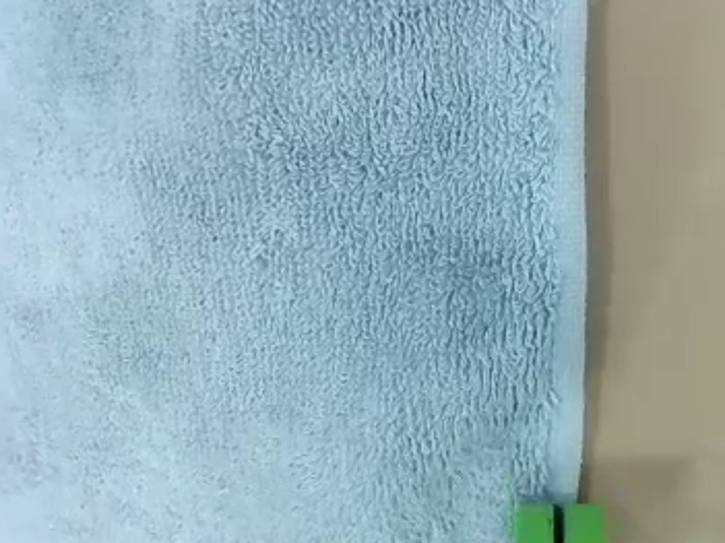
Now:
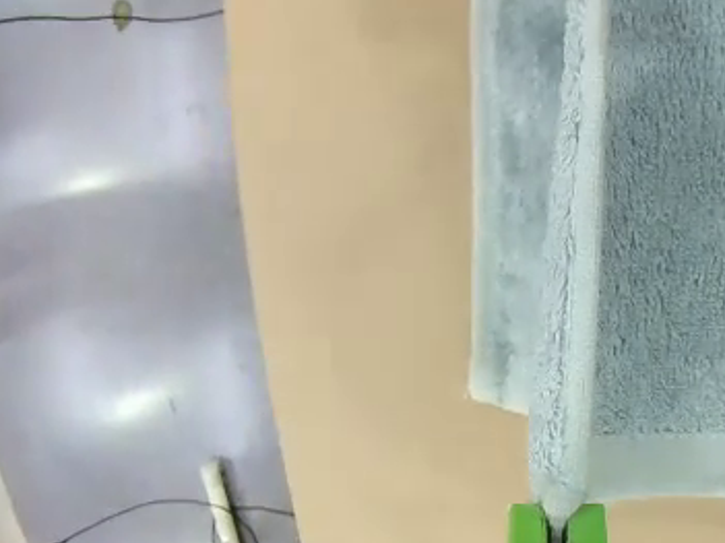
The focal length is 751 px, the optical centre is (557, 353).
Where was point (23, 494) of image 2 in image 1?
out of view
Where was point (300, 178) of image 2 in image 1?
out of view
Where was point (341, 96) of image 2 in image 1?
out of view
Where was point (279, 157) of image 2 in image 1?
out of view
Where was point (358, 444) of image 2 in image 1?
out of view
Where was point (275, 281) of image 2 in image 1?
out of view
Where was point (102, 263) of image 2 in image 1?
out of view
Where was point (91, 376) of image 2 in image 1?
out of view
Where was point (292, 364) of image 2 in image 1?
out of view
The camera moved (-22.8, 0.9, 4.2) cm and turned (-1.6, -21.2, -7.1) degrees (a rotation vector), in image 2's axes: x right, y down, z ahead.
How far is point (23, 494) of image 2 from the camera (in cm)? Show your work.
Same point in image 1: out of view, so can't triangulate
Depth by eye ≈ 239.7 cm
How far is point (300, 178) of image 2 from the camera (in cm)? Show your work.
Same point in image 1: out of view, so can't triangulate
Depth by eye ≈ 24.4 cm
